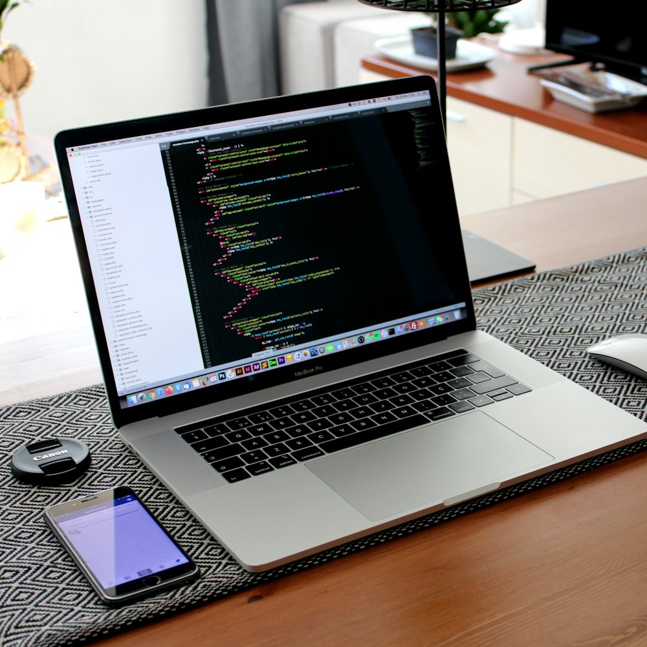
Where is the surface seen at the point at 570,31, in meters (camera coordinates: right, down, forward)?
(0.67, -0.80, 2.38)

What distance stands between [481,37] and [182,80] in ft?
4.79

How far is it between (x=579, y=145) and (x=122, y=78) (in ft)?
7.52

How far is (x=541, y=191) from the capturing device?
2240 millimetres

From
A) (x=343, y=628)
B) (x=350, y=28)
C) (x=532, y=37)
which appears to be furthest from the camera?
(x=350, y=28)

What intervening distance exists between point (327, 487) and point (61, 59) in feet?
10.7

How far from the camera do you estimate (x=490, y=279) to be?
3.65 feet

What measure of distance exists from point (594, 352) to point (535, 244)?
36 centimetres

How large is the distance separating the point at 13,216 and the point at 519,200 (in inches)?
53.8

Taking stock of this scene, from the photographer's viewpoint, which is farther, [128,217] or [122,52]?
[122,52]

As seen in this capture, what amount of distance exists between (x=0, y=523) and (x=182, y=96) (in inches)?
134

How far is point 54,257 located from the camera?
4.66ft

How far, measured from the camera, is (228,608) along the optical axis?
61 centimetres

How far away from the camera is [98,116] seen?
372 centimetres

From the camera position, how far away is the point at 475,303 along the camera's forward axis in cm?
104

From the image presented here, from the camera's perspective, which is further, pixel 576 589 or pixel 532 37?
pixel 532 37

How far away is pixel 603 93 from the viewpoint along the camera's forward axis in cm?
206

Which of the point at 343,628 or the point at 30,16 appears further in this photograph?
the point at 30,16

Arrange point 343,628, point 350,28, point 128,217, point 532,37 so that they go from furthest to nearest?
point 350,28 > point 532,37 > point 128,217 > point 343,628

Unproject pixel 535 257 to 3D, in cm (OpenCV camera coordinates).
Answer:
(29, -9, 117)

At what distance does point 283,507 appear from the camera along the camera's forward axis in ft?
2.22

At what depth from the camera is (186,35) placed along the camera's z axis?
3.75 m

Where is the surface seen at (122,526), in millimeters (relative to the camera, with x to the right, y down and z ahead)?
(-154, 156, 668)
